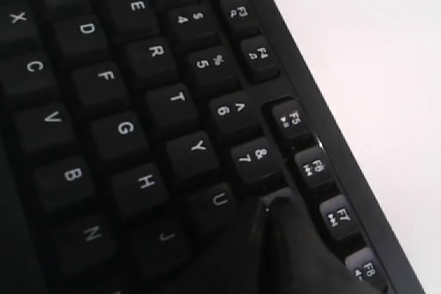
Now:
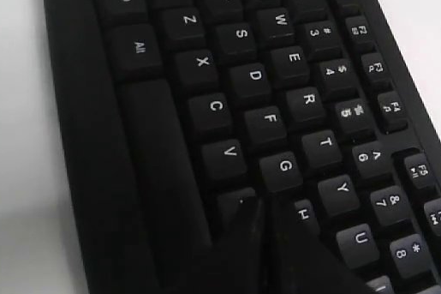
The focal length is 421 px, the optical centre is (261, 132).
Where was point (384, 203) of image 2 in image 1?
[248, 158]
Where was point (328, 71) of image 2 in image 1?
[180, 19]
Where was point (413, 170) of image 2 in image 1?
[283, 119]
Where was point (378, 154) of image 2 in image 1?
[241, 106]
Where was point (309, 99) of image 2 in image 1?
[156, 52]
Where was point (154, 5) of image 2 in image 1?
out of view
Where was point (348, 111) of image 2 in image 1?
[205, 62]
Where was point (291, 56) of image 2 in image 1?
[133, 4]
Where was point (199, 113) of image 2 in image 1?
[11, 76]
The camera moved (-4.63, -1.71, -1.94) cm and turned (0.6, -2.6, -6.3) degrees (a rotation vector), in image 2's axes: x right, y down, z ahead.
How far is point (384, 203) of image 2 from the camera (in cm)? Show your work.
Same point in image 1: (248, 158)
Lens distortion: small
Corrected for the turn = (248, 158) rotated by (-0.6, 2.6, 6.3) degrees = (264, 162)
Parallax in x = 264 − 384 = -120 px
Pixels from centre = 264 − 261 = 3 px
Depth = (focal length × move right − pixels from centre × move ahead) / parallax = (421 × (-4.63) − 3 × (-1.94)) / (-120) = (-1949.23 − (-5.82)) / (-120) = -1943.41 / (-120) = 16.2 cm
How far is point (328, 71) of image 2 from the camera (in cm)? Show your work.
Same point in image 1: (180, 19)
Lens distortion: small
Corrected for the turn = (180, 19) rotated by (-0.6, 2.6, 6.3) degrees = (212, 17)
Parallax in x = 212 − 328 = -116 px
Pixels from centre = 212 − 261 = -49 px
Depth = (focal length × move right − pixels from centre × move ahead) / parallax = (421 × (-4.63) − (-49) × (-1.94)) / (-116) = (-1949.23 − 95.06) / (-116) = -2044.29 / (-116) = 17.6 cm
